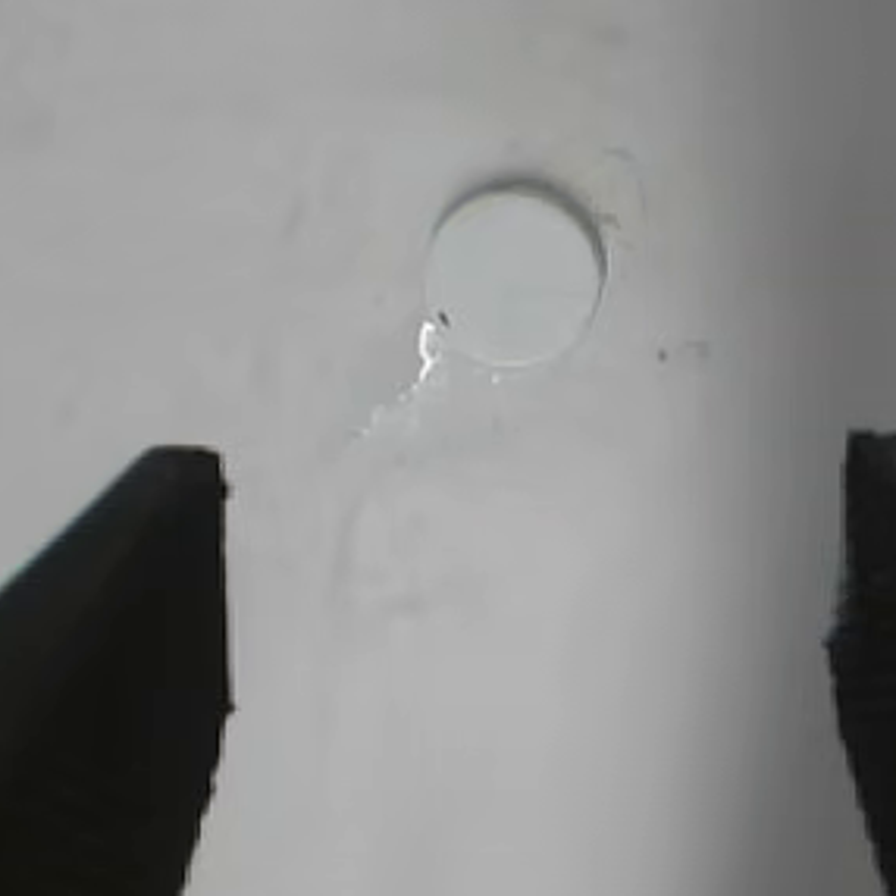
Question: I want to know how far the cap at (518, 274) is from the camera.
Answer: Close to 328 mm.

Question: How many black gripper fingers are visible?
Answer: There are two black gripper fingers.

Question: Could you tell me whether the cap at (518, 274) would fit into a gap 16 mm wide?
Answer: no

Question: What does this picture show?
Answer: A pale grey surface with a round, light-coloured disc-like shape on it, a shiny white streak beside the shape, and a black gripper finger on either side of the view.

